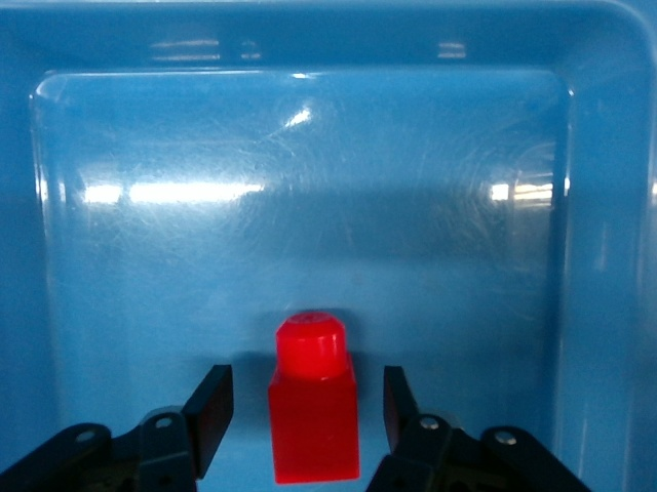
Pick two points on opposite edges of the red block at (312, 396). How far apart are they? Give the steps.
True size ≈ 3.2 cm
Endpoints: (268, 399), (356, 395)
Apparent size = √((356 - 268)² + (399 - 395)²) = 88 px
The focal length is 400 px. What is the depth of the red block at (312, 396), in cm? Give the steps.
Distance from the camera = focal length × true size / apparent size = 400 × 3.2 / 88 = 14.5 cm
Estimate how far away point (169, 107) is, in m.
0.156
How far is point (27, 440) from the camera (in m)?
0.160
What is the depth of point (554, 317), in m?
0.169
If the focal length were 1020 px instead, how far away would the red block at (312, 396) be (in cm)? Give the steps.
Distance from the camera = focal length × true size / apparent size = 1020 × 3.2 / 88 = 37.1 cm
